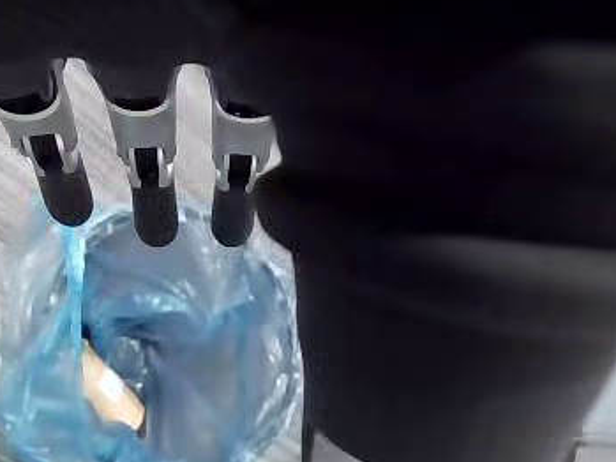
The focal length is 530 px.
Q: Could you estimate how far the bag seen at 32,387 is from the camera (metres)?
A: It's roughly 0.30 m from the lens.
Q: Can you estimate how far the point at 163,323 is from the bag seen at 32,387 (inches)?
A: Estimated: 8 in.
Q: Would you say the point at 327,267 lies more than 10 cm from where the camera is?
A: No.
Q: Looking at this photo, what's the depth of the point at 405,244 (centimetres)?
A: Looks like 6 cm.
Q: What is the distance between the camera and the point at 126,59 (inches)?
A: The point at 126,59 sits about 3 in away.
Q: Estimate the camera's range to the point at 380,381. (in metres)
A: Close to 0.06 m.
